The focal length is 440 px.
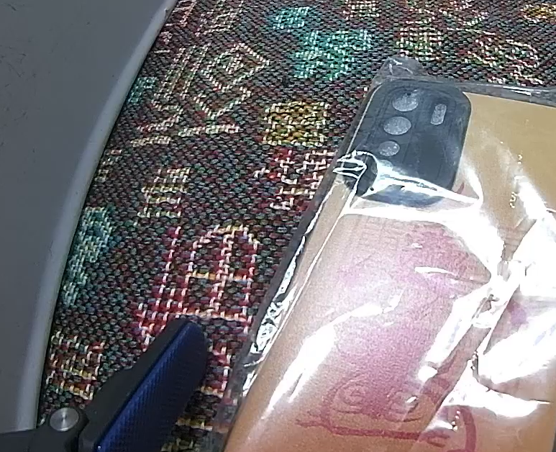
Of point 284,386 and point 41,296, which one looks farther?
point 41,296

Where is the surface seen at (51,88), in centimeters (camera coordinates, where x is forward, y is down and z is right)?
(14.0, -4.6, -8.5)

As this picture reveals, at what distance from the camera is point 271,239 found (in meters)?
0.138

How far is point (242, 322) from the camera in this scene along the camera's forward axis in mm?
125

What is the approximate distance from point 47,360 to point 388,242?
11.7cm

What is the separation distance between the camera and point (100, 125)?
6.90 inches

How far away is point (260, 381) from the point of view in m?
0.094

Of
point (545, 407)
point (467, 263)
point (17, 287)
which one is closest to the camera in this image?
point (545, 407)

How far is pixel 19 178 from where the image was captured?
0.416ft

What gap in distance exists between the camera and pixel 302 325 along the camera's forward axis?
0.099 metres

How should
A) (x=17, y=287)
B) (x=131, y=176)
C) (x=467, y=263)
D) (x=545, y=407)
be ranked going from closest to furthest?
(x=545, y=407)
(x=467, y=263)
(x=17, y=287)
(x=131, y=176)

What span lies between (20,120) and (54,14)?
0.042 m

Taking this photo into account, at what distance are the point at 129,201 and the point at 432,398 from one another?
12.3 cm

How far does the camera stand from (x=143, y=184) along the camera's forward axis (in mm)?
162

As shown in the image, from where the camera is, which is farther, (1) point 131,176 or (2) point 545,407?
(1) point 131,176

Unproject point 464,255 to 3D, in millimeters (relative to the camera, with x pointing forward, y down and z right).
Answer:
(98, 7, 43)

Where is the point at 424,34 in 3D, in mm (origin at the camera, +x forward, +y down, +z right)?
(179, -87, 63)

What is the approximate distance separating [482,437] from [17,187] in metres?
0.144

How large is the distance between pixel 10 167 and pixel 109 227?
44 millimetres

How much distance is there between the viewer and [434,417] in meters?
0.078

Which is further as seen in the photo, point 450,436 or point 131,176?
point 131,176

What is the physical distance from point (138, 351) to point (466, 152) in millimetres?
112

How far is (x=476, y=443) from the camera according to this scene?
73 millimetres
